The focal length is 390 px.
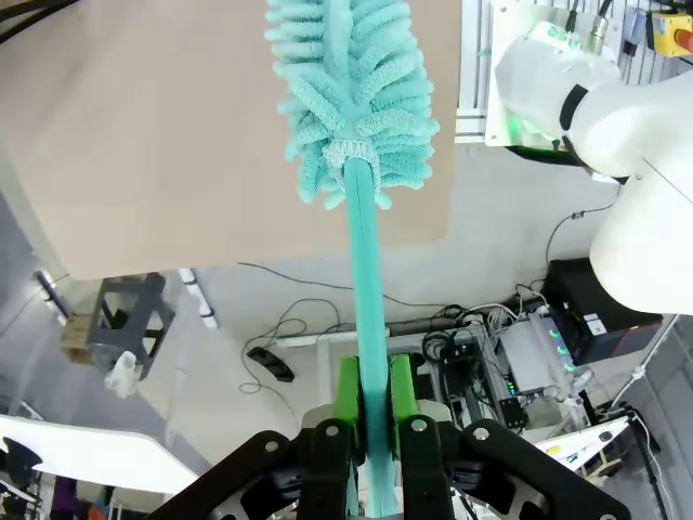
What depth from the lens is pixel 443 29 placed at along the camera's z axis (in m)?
0.36

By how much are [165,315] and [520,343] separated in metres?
1.84

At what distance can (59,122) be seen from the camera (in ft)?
1.22

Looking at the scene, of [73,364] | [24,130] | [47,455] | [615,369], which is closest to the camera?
[24,130]

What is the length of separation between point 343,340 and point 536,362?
1017mm

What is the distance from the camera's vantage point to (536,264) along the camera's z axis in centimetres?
184.0

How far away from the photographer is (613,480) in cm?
292.1

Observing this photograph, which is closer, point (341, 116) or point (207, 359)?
point (341, 116)

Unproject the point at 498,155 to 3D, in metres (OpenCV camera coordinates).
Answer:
(0.584, -0.436, 1.440)

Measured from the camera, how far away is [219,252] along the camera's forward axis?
0.53 m

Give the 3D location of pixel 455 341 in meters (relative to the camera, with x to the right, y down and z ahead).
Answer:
(0.510, 0.368, 1.852)

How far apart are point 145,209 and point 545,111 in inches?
21.17

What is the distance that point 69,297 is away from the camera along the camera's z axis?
1809mm

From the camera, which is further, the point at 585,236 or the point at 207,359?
the point at 207,359

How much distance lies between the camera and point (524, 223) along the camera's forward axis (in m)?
1.67

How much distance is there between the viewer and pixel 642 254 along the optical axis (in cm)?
27.7

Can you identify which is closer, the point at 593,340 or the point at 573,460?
the point at 593,340

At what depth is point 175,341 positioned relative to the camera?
205.6cm

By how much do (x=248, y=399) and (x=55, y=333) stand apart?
1.37m

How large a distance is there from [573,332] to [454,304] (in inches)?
24.70

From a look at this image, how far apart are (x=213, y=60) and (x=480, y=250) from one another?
1.59 meters

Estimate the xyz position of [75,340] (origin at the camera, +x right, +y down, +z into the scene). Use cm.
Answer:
(-153.2, 41.5, 178.9)

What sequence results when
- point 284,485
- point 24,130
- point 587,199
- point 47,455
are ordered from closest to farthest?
point 284,485 → point 24,130 → point 47,455 → point 587,199
